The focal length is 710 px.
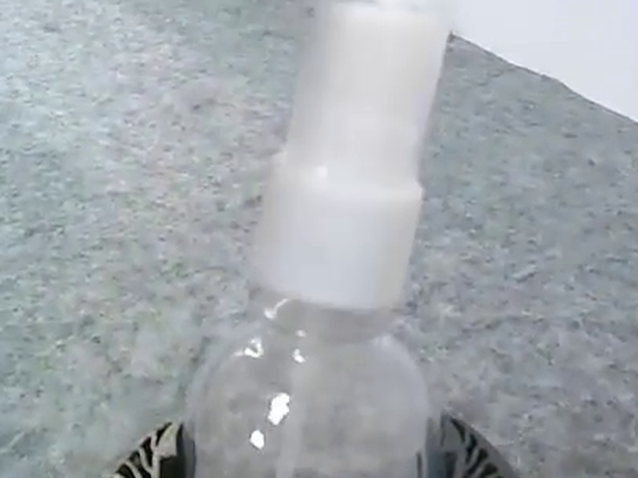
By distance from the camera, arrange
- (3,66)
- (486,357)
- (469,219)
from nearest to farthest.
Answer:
(486,357) → (469,219) → (3,66)

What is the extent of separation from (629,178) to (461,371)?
7.68 inches

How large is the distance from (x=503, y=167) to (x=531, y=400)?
0.171 metres

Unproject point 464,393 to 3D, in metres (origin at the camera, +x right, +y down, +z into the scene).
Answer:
(0.057, 0.061, 0.274)

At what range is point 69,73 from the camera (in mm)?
463

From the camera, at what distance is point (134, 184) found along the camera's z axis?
371 millimetres

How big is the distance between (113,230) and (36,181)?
59 millimetres

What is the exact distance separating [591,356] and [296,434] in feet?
0.724

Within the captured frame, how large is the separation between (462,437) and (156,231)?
24.9 centimetres

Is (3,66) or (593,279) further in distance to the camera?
(3,66)

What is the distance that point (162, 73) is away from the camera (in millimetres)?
470

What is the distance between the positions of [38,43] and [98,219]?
205mm

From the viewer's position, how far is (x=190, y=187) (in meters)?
0.373

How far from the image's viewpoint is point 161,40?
1.668 ft

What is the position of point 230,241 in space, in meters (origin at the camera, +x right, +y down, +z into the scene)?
(-0.042, 0.001, 0.340)

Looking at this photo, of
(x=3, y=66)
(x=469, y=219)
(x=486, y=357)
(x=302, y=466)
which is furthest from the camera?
(x=3, y=66)

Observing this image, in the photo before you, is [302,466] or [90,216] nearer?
[302,466]

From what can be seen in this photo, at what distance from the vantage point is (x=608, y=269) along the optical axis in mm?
341

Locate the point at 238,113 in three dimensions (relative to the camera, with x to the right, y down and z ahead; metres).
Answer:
(-0.048, -0.075, 0.435)

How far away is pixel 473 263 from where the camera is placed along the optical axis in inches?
13.30

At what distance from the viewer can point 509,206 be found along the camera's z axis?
376 mm

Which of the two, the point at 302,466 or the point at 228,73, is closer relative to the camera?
the point at 302,466

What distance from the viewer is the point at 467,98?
46.7cm
